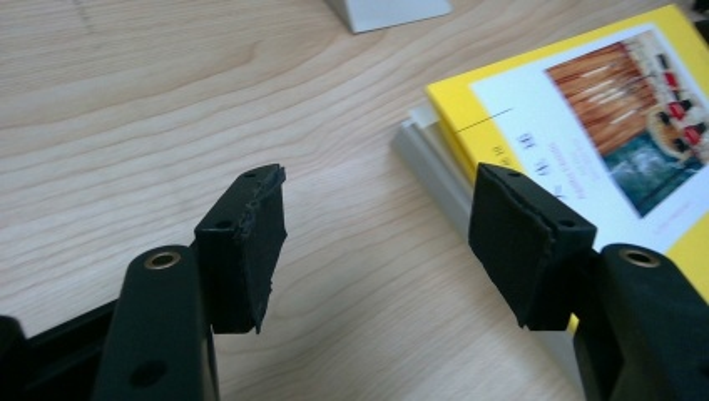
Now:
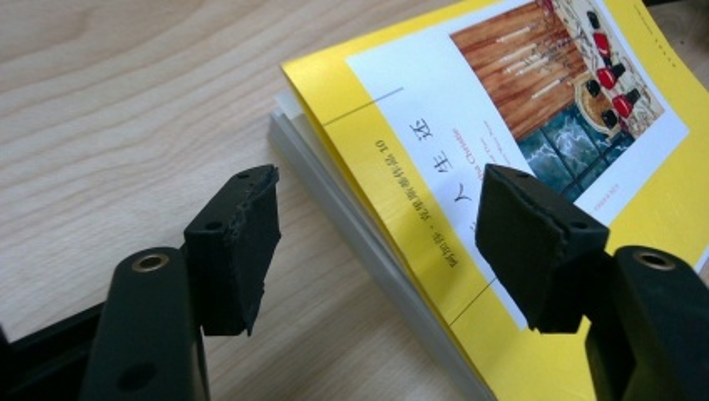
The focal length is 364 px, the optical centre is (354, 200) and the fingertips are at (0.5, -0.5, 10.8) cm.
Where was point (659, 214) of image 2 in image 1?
out of view
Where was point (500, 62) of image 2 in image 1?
[585, 93]
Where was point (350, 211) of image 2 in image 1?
[466, 202]
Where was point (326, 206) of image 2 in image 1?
[441, 199]
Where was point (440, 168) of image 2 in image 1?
[541, 171]
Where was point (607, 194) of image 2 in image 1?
[681, 208]
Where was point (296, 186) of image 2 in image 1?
[414, 183]
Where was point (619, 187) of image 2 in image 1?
[691, 204]
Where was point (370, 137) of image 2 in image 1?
[489, 144]
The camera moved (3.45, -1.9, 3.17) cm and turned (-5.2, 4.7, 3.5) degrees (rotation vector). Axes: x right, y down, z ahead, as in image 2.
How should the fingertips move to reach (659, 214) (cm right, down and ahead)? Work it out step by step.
Same point in image 1: out of view, so can't triangulate
Depth ≈ 16.4 cm
Right of the camera ≈ 13.9 cm
Down from the camera ≈ 0.6 cm
Offset = (right, down, depth) - fingertips = (13.9, 0.6, 16.4) - (0.5, -0.5, 10.8) = (13.4, 1.1, 5.6) cm
Between the fingers? no
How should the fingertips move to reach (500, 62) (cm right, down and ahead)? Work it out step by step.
Same point in image 1: (585, 93)
Lens distortion: small
Corrected for the turn = (585, 93) rotated by (5.2, -4.7, -3.5) degrees = (544, 49)
Parallax in x = 544 - 500 = 44 px
Pixels from centre = 544 - 354 = 190 px
Depth = (focal length × move right - pixels from centre × move ahead) / parallax = (364 × 3.45 - 190 × 3.17) / 44 = (1255.8 - 602.3) / 44 = 653.5 / 44 = 14.9 cm
Right of the camera = (x - centre x) × depth / focal length = (500 - 354) × 14.9 / 364 = 6.0 cm
Down from the camera = (y - centre y) × depth / focal length = (62 - 200) × 14.9 / 364 = -5.6 cm
Offset = (right, down, depth) - fingertips = (6.0, -5.6, 14.9) - (0.5, -0.5, 10.8) = (5.5, -5.1, 4.1) cm
Between the fingers? no
